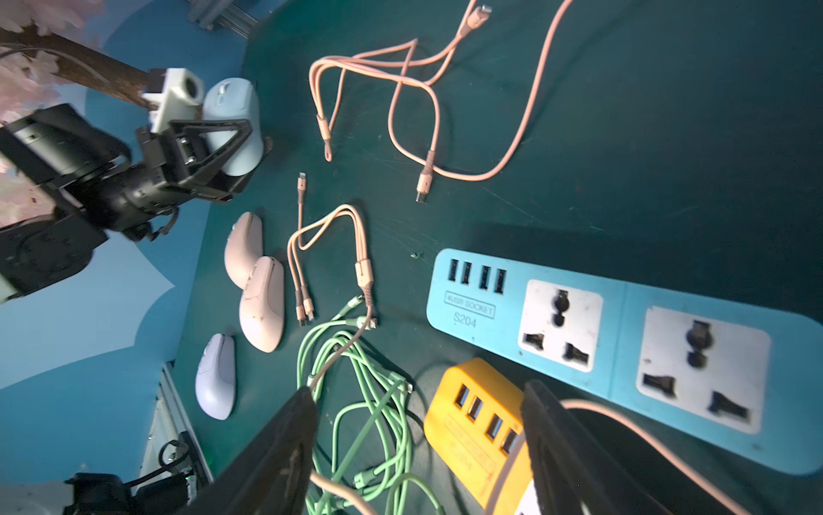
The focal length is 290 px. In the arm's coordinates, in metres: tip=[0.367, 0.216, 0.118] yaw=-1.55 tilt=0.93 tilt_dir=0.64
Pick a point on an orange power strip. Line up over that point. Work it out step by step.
Orange power strip: at (476, 419)
Spot straight below the gripper: (522, 367)
Error right in the image: about -0.017 m
Error up in the image: about -0.024 m
Image right, in the arm's axes = (cos(yaw), sin(yaw)) = (cos(-1.55), sin(-1.55)) = (0.021, -1.000)
Image up, in the arm's axes = (-sin(yaw), cos(yaw)) = (1.000, 0.021)
Move = error right * image right + error up * image up = -0.017 * (0.021, -1.000) + (-0.024) * (1.000, 0.021) = (-0.024, 0.016) m
Target = tip + move = (0.367, 0.216) + (-0.024, 0.016) = (0.343, 0.232) m
Distance to move = sqrt((-0.024)^2 + 0.016^2) = 0.029 m
Already lined up (within 0.02 m)? 0.029 >= 0.02, so no
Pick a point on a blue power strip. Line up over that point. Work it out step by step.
Blue power strip: at (624, 339)
Spot straight below the gripper: (522, 367)
Error right in the image: about 0.055 m
Error up in the image: about 0.018 m
Image right, in the arm's axes = (cos(yaw), sin(yaw)) = (cos(-1.55), sin(-1.55)) = (0.021, -1.000)
Image up, in the arm's axes = (-sin(yaw), cos(yaw)) = (1.000, 0.021)
Move = error right * image right + error up * image up = 0.055 * (0.021, -1.000) + 0.018 * (1.000, 0.021) = (0.019, -0.055) m
Target = tip + move = (0.367, 0.216) + (0.019, -0.055) = (0.386, 0.161) m
Distance to move = sqrt(0.019^2 + (-0.055)^2) = 0.058 m
Already lined up (within 0.02 m)? 0.058 >= 0.02, so no
